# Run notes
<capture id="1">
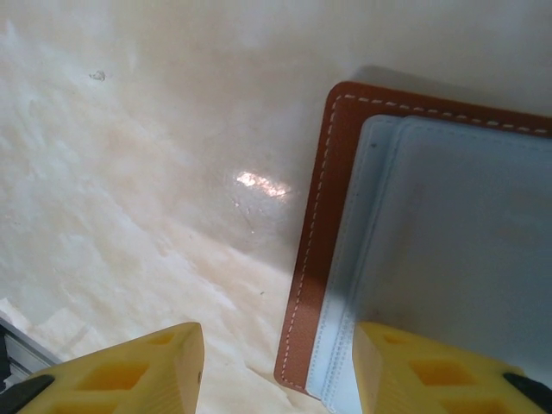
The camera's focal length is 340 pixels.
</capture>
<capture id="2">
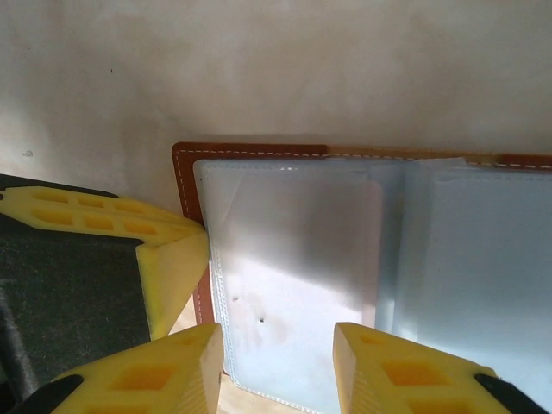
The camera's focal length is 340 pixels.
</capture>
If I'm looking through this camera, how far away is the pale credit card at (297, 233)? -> Roughly 4.4 in
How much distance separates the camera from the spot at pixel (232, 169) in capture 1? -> Roughly 4.2 in
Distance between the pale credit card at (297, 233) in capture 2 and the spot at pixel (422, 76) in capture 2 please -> Roughly 2.3 in
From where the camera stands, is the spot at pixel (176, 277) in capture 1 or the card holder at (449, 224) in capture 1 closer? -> The card holder at (449, 224) in capture 1
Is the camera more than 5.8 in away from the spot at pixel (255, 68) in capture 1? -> No
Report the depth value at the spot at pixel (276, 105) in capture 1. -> Roughly 3.7 in
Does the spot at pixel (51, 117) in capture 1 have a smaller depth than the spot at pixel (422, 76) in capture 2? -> No
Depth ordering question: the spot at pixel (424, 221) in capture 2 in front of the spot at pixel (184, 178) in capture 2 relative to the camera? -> Yes
